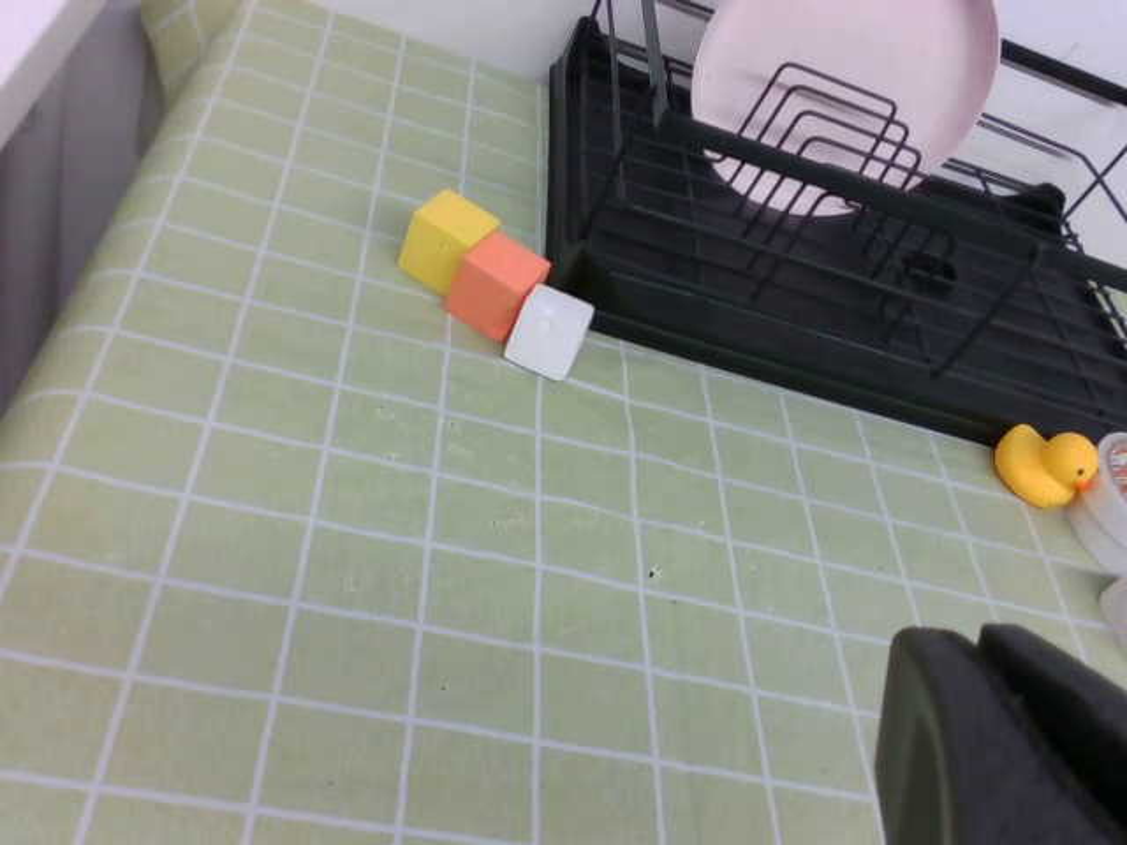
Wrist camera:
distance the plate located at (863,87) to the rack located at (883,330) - 162 mm.
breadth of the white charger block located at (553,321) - 34 mm.
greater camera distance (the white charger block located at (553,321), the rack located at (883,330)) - The rack.
